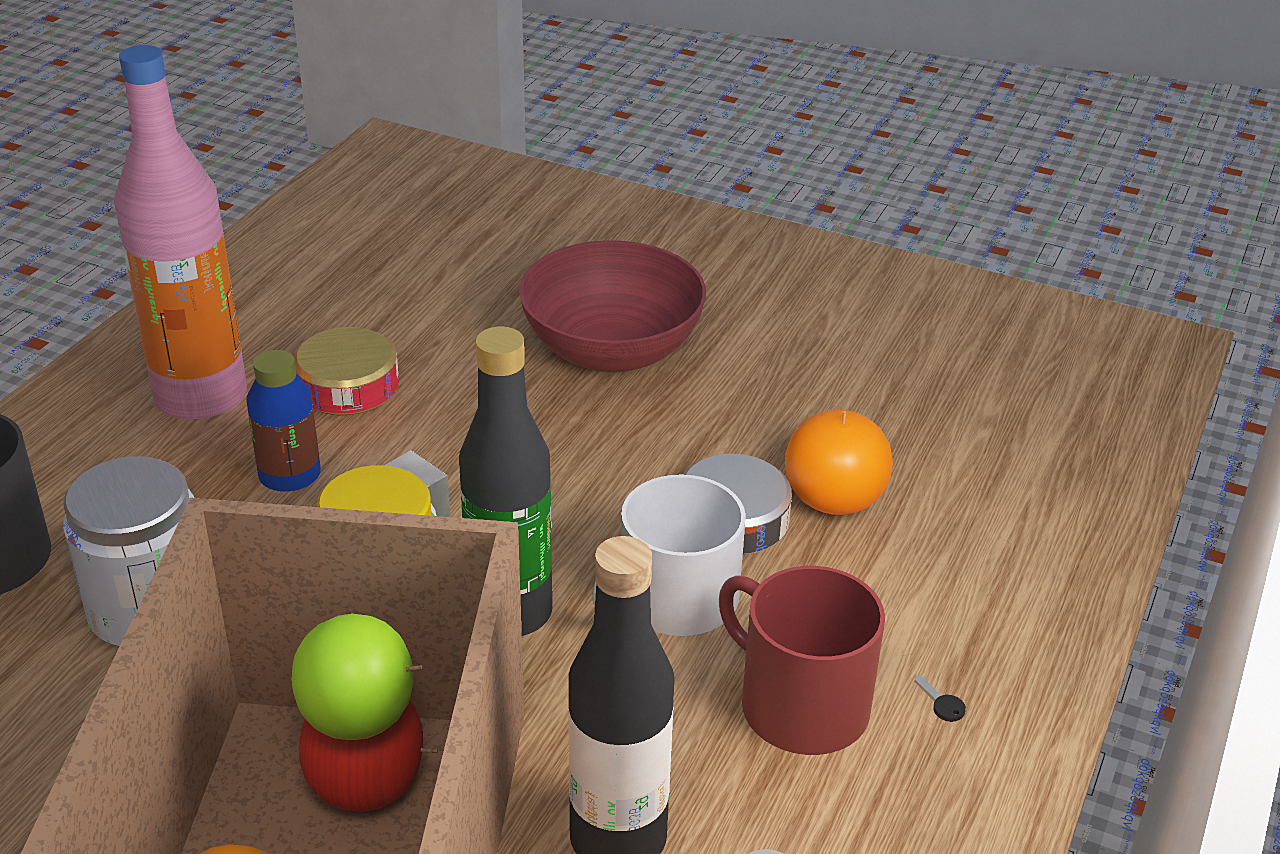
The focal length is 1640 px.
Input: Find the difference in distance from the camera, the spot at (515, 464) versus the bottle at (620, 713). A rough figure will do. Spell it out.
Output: six inches
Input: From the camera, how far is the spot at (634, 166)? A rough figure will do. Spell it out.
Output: one hundred twenty-five inches
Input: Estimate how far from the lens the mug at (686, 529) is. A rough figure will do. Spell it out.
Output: forty-seven inches
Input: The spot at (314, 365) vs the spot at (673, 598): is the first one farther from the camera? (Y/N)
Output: Y
